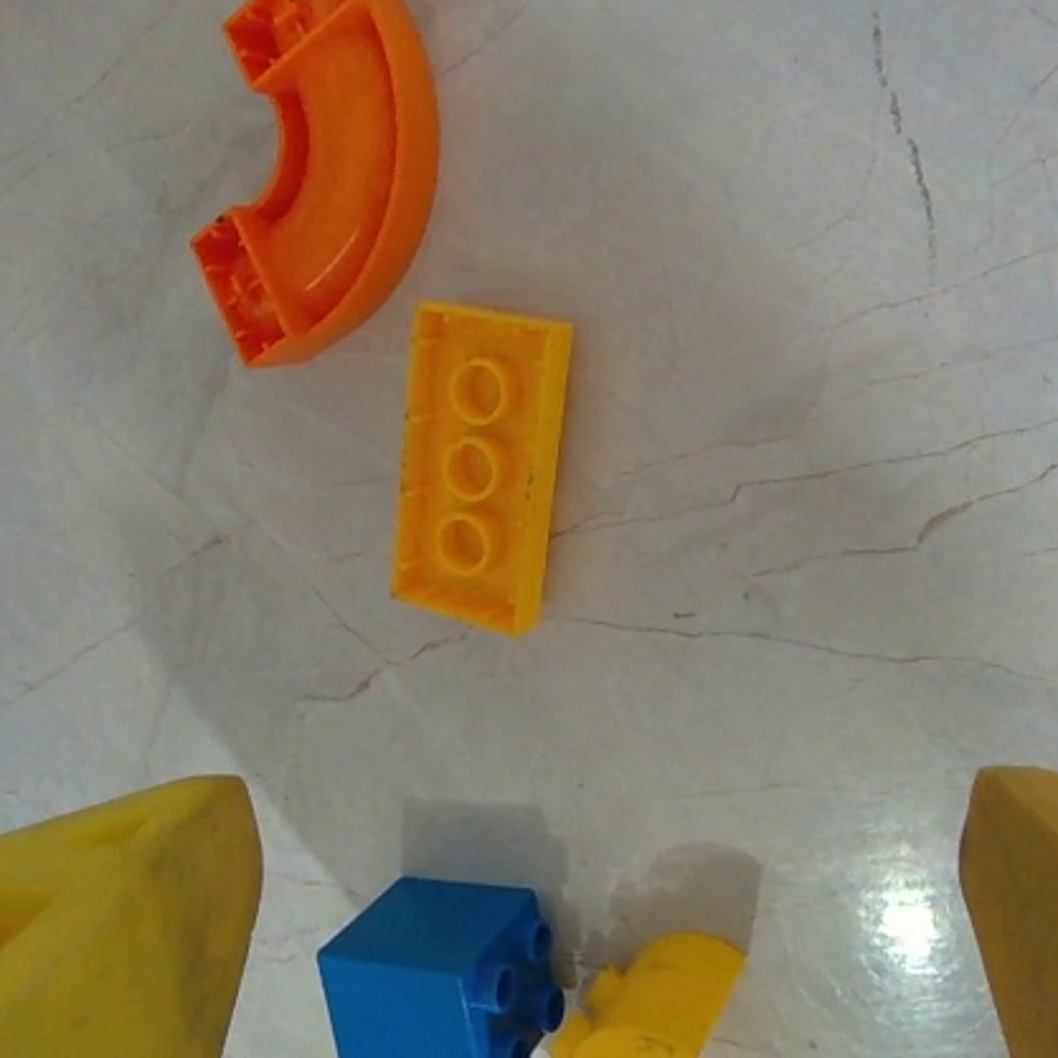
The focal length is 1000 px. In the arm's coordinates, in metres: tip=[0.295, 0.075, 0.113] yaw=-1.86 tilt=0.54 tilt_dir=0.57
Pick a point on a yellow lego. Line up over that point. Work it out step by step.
Yellow lego: at (488, 371)
Going straight down, the gripper lands at: (833, 580)
Error right in the picture ≈ -0.067 m
Error up in the picture ≈ 0.040 m
Picture right, in the arm's axes = (cos(yaw), sin(yaw)) = (cos(-1.86), sin(-1.86)) = (-0.285, -0.958)
Picture up, in the arm's axes = (-sin(yaw), cos(yaw)) = (0.958, -0.285)
Move = error right * picture right + error up * picture up = -0.067 * (-0.285, -0.958) + 0.040 * (0.958, -0.285) = (0.057, 0.053) m
New position = tip + move = (0.295, 0.075) + (0.057, 0.053) = (0.352, 0.128) m
Distance to move = sqrt(0.057^2 + 0.053^2) = 0.078 m
Lined up before moving (within 0.02 m)? 0.078 >= 0.02, so no
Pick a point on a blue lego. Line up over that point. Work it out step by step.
Blue lego: at (437, 970)
Going straight down, the gripper lands at: (833, 580)
Error right in the picture ≈ -0.073 m
Error up in the picture ≈ -0.082 m
Picture right, in the arm's axes = (cos(yaw), sin(yaw)) = (cos(-1.86), sin(-1.86)) = (-0.285, -0.958)
Picture up, in the arm's axes = (-sin(yaw), cos(yaw)) = (0.958, -0.285)
Move = error right * picture right + error up * picture up = -0.073 * (-0.285, -0.958) + (-0.082) * (0.958, -0.285) = (-0.058, 0.093) m
New position = tip + move = (0.295, 0.075) + (-0.058, 0.093) = (0.237, 0.168) m
Distance to move = sqrt((-0.058)^2 + 0.093^2) = 0.110 m
Lined up before moving (within 0.02 m)? 0.110 >= 0.02, so no
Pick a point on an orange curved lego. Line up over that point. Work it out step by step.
Orange curved lego: at (303, 265)
Going straight down, the gripper lands at: (833, 580)
Error right in the picture ≈ -0.109 m
Error up in the picture ≈ 0.062 m
Picture right, in the arm's axes = (cos(yaw), sin(yaw)) = (cos(-1.86), sin(-1.86)) = (-0.285, -0.958)
Picture up, in the arm's axes = (-sin(yaw), cos(yaw)) = (0.958, -0.285)
Move = error right * picture right + error up * picture up = -0.109 * (-0.285, -0.958) + 0.062 * (0.958, -0.285) = (0.090, 0.087) m
New position = tip + move = (0.295, 0.075) + (0.090, 0.087) = (0.385, 0.162) m
Distance to move = sqrt(0.090^2 + 0.087^2) = 0.125 m
Lined up before moving (within 0.02 m)? 0.125 >= 0.02, so no
